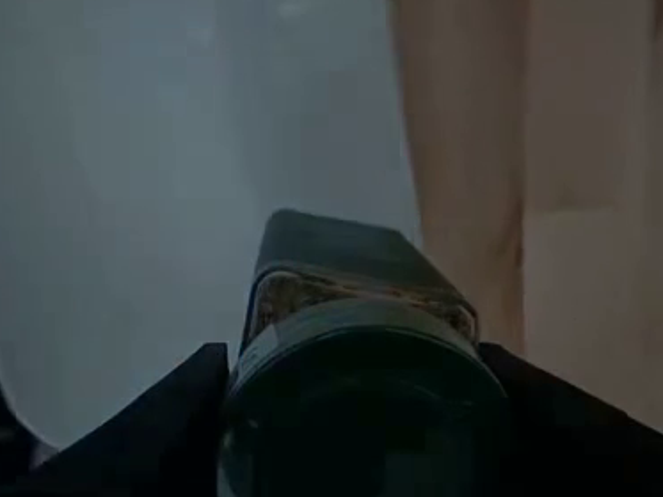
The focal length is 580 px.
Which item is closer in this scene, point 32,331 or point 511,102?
point 511,102

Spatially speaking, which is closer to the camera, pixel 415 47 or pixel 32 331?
pixel 415 47

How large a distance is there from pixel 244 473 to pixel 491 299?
0.592 ft

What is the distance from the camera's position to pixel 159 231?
0.789ft

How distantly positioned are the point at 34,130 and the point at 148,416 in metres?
0.198

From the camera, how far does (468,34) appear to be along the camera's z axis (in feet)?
0.713

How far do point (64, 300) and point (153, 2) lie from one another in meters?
0.131

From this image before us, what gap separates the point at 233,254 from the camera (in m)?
0.240

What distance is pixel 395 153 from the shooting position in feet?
0.744

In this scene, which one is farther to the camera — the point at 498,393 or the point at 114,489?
the point at 498,393

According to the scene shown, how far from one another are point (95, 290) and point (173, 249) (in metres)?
0.041

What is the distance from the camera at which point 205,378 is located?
86mm

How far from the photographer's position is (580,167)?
22.7cm

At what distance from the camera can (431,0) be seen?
8.47 inches

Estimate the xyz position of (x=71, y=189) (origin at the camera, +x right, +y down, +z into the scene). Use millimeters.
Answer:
(-108, -25, 237)

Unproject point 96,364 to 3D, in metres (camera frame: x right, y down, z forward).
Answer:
(-0.108, 0.053, 0.258)

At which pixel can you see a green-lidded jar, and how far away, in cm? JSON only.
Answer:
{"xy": [365, 423], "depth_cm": 8.0}

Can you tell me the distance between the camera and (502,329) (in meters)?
0.245
